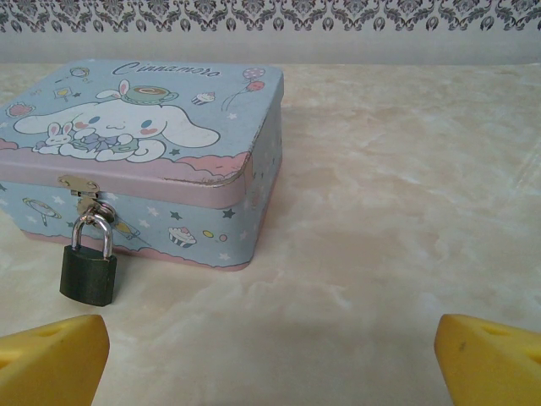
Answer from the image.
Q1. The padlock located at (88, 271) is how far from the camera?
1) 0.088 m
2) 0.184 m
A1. 2)

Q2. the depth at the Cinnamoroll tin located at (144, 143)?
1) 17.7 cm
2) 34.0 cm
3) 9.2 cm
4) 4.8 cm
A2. 1)

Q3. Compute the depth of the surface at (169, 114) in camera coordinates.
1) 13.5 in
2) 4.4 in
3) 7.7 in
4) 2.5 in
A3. 3)

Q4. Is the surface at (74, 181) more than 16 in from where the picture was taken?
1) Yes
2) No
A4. 2)

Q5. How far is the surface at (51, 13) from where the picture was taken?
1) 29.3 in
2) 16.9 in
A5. 2)

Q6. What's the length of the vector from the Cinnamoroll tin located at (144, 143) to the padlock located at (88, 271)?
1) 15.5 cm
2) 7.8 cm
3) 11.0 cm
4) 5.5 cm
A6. 2)

